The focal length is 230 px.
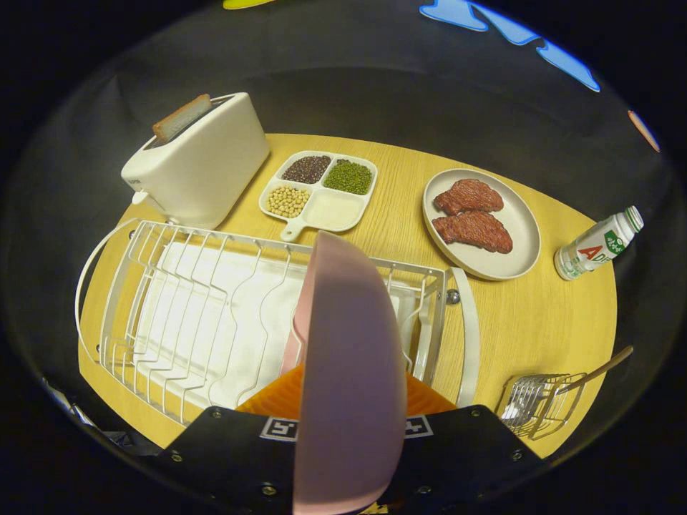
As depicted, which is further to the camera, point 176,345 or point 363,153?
point 363,153

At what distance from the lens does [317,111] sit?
393 millimetres

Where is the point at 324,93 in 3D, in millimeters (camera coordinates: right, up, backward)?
(-39, 368, -347)

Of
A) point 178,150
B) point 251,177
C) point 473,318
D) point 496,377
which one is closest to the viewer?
point 473,318

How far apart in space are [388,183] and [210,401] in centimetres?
43.6

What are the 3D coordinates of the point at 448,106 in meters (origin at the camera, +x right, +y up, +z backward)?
(0.193, 0.330, -0.317)

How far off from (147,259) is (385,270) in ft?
1.233

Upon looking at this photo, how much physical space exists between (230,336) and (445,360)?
0.840 ft

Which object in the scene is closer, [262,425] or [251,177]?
[262,425]

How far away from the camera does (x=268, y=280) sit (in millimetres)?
272

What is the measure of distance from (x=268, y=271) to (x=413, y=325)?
0.185 meters

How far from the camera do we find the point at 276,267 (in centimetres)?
27.9

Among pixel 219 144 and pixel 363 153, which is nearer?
pixel 219 144

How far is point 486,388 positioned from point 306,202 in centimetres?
37.6

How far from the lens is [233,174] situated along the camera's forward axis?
12.07 inches

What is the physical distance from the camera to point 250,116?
0.283 m

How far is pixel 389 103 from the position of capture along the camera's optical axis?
1.140 ft

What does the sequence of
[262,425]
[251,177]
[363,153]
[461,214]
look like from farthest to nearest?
[363,153], [251,177], [461,214], [262,425]

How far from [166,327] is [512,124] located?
707 millimetres

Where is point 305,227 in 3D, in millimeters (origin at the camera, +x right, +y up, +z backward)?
(-51, 45, -306)

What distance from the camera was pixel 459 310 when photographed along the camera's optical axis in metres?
0.259

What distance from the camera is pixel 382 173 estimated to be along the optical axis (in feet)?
1.199

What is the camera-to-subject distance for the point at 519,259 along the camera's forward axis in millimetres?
275
